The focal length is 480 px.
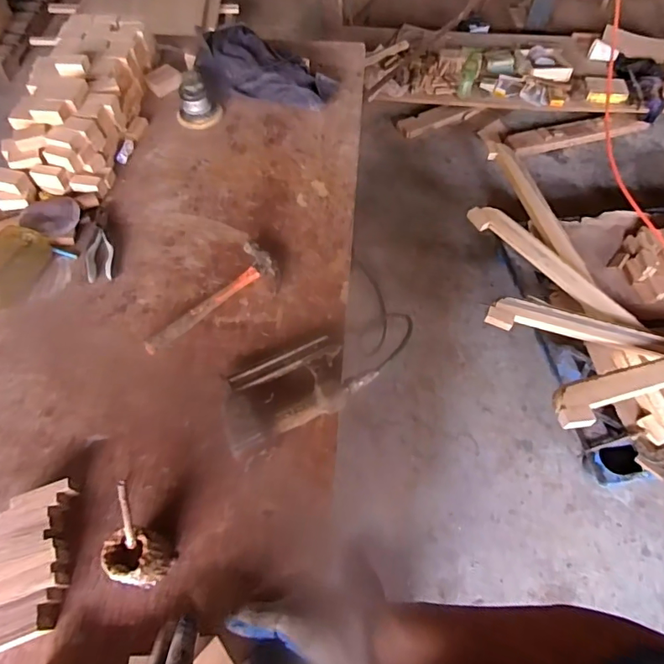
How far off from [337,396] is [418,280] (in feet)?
3.702

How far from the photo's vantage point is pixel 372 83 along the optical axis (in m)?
2.050

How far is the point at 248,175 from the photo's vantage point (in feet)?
3.605

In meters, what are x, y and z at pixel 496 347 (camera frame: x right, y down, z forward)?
(0.581, 0.053, 1.683)

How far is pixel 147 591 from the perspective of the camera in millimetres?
697

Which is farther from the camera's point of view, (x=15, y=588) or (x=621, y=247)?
(x=621, y=247)

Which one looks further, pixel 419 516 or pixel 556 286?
pixel 556 286

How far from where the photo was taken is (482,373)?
164.2 cm

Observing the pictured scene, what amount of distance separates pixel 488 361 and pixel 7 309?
138.6 centimetres

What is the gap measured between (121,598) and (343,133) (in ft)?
3.403

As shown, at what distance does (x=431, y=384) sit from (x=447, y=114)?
1.428 meters

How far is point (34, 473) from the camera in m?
0.786

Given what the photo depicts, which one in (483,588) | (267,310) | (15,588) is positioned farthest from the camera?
(483,588)

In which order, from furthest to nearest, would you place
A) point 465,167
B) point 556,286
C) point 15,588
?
1. point 465,167
2. point 556,286
3. point 15,588

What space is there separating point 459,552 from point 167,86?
59.55 inches

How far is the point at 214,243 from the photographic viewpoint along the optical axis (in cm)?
100.4

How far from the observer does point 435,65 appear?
84.77 inches

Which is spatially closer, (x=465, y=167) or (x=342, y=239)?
(x=342, y=239)

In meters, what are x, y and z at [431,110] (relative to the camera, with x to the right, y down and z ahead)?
(0.490, -1.100, 2.291)

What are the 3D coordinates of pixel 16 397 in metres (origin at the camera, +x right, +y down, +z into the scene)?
(-0.548, 0.112, 0.847)

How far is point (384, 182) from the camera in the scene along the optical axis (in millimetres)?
2005

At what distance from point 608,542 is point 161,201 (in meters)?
1.502

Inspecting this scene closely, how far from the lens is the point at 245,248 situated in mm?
973
